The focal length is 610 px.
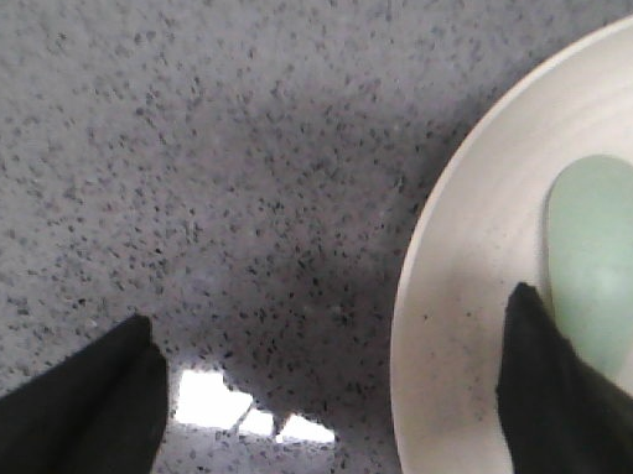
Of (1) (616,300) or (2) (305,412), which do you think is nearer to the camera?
(1) (616,300)

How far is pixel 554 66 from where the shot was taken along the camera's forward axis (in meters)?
0.177

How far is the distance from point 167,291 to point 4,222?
0.064m

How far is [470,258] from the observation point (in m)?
0.196

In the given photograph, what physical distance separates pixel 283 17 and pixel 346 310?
108mm

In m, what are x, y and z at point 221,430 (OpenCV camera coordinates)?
(-0.031, 0.064, 0.205)

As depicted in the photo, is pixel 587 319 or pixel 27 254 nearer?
pixel 587 319

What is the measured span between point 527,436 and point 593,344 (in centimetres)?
9.6

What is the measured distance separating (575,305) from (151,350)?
5.20 inches

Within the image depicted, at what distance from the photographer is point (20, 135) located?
0.224 m

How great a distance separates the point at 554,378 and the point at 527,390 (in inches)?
0.43

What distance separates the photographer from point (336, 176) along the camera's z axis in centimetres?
21.1

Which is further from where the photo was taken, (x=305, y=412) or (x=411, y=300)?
(x=305, y=412)

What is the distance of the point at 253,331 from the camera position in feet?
0.681

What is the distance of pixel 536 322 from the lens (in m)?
0.105

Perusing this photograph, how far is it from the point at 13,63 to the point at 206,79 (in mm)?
72

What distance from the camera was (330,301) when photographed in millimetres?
206

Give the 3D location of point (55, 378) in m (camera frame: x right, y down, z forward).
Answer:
(-0.036, 0.020, 0.087)

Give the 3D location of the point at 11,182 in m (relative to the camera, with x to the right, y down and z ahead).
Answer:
(-0.108, -0.019, 0.222)

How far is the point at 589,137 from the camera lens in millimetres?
195

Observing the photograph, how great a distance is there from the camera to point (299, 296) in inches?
8.17
